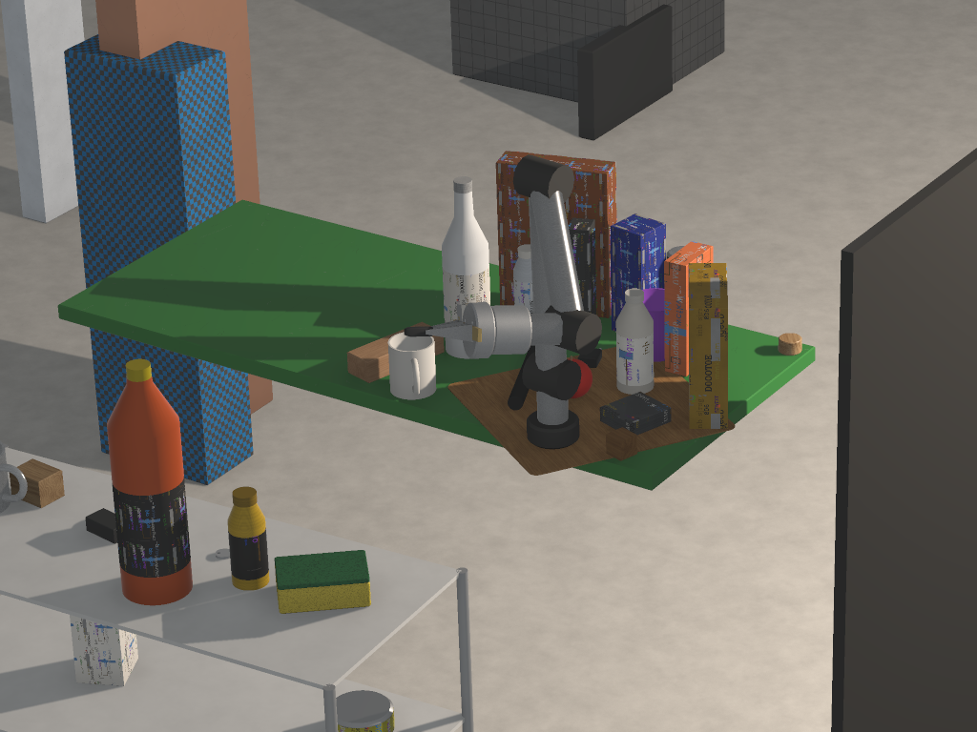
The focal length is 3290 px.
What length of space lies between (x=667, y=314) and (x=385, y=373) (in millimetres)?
465

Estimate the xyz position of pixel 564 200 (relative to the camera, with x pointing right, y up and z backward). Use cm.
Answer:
(11.3, 24.7, -490.3)

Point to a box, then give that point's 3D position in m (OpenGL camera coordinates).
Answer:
[708, 346], at (0.338, 0.030, -5.055)

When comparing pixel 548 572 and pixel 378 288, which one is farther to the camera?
pixel 548 572

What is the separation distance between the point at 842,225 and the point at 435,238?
3.090ft

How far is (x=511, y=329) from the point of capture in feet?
15.676

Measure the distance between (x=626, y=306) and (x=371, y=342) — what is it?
44.0cm

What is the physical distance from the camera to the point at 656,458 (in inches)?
198.51

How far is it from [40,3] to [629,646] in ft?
7.953

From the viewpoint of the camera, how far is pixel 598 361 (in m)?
5.326

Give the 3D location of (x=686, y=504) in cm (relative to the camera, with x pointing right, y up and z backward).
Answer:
(38.8, -27.2, -644.8)

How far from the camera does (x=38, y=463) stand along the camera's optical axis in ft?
14.159

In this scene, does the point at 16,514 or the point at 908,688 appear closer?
the point at 16,514

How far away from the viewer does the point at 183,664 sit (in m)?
4.339

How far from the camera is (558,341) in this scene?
482.0cm

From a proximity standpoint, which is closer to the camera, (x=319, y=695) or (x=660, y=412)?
(x=319, y=695)

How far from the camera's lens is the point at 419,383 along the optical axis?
5192 mm

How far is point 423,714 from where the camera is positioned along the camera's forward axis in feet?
13.828

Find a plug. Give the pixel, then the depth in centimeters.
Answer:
(592, 357), 531.3 centimeters
